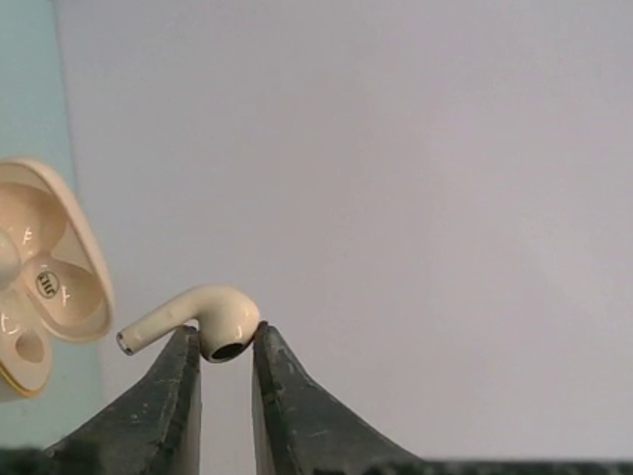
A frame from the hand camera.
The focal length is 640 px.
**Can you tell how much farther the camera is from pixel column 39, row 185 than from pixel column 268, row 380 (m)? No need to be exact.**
0.03 m.

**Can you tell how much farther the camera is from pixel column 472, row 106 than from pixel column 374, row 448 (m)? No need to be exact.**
0.67 m.

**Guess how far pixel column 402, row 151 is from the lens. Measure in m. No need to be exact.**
0.75 m.

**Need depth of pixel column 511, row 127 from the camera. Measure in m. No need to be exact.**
0.74 m.

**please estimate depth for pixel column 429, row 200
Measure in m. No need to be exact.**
0.74 m.

